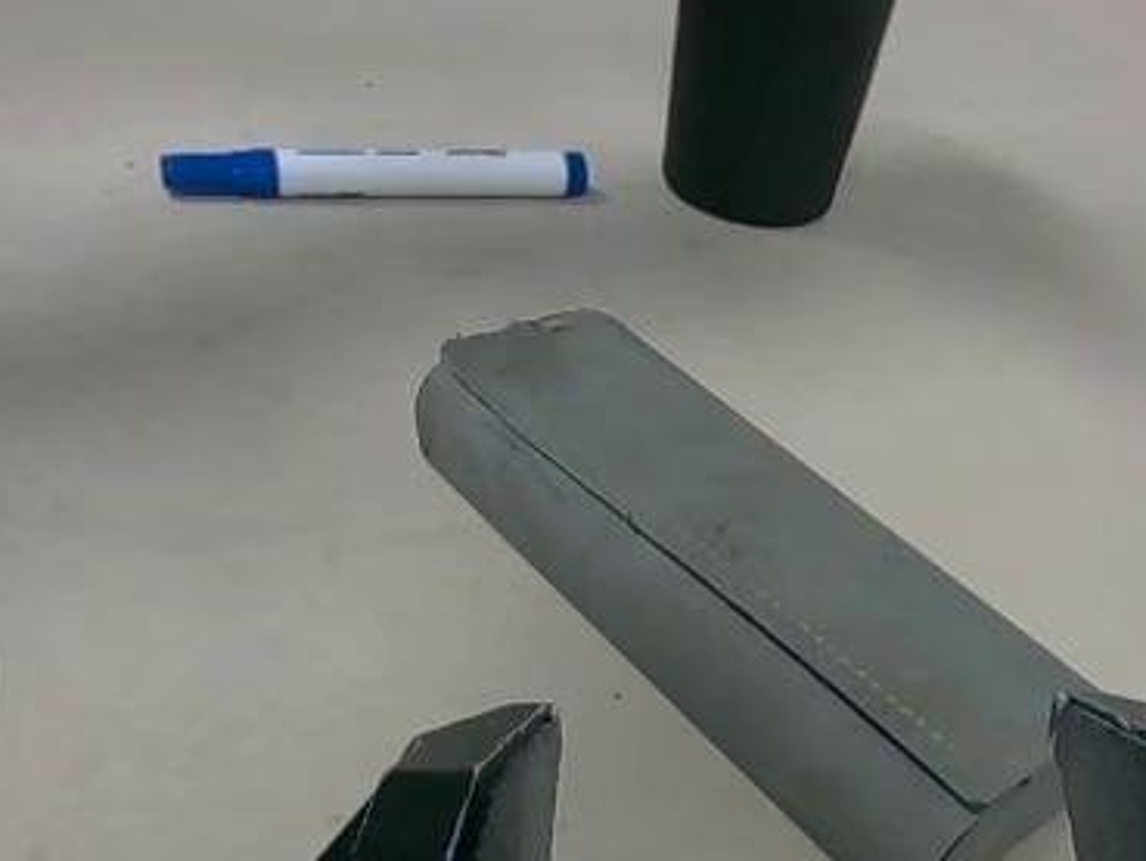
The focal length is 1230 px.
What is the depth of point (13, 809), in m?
0.193
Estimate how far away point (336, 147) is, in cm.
39.6
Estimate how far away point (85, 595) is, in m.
0.230
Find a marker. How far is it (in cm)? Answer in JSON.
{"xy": [268, 169], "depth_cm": 36.1}
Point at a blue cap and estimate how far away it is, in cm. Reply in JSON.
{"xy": [194, 175], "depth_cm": 35.5}
